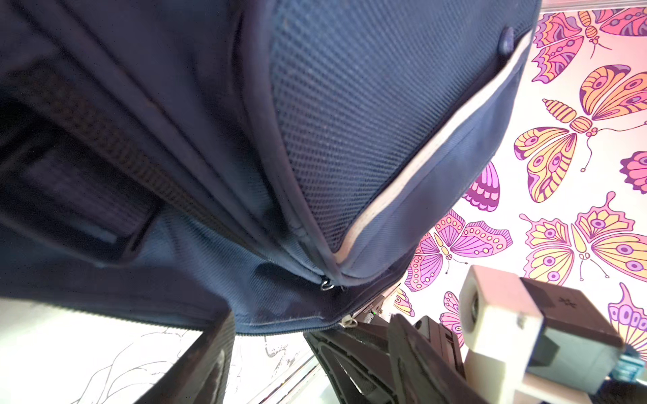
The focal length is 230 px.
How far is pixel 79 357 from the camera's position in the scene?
0.319ft

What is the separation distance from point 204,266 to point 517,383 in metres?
0.14

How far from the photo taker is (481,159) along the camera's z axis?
0.18m

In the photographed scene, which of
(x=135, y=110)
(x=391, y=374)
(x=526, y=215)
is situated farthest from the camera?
(x=526, y=215)

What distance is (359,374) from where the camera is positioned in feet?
0.47

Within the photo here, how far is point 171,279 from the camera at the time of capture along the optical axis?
7.9cm

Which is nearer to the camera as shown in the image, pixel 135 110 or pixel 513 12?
pixel 135 110

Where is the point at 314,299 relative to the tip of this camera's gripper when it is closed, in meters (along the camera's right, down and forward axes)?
(0.003, 0.005, 0.038)

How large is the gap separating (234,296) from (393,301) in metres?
0.74

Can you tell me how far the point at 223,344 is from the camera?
0.247 feet

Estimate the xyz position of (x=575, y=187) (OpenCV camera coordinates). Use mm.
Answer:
(609, -22, 521)

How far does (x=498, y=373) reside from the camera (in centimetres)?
10.2

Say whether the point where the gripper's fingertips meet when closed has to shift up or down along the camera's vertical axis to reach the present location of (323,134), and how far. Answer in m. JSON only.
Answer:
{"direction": "up", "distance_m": 0.069}

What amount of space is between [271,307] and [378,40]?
11.2 centimetres

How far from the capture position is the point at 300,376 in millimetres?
306

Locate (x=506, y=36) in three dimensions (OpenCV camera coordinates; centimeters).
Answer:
(13.1, -10.1, 15.2)

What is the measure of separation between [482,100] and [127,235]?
19.4cm

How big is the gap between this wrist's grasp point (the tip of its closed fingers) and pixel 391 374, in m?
0.08

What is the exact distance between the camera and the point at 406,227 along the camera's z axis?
14.1 centimetres

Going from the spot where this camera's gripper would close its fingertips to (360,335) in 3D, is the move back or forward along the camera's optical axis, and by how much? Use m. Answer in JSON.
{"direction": "forward", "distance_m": 0.059}

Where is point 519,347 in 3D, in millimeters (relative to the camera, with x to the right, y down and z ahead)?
(87, 58, 94)

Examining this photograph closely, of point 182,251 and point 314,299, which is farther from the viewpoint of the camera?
point 314,299

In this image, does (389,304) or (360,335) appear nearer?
(360,335)

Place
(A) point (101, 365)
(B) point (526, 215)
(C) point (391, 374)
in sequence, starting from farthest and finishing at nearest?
1. (B) point (526, 215)
2. (C) point (391, 374)
3. (A) point (101, 365)

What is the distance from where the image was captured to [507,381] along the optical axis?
9.9 cm

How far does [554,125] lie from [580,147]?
67mm

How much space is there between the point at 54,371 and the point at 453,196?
0.23 meters
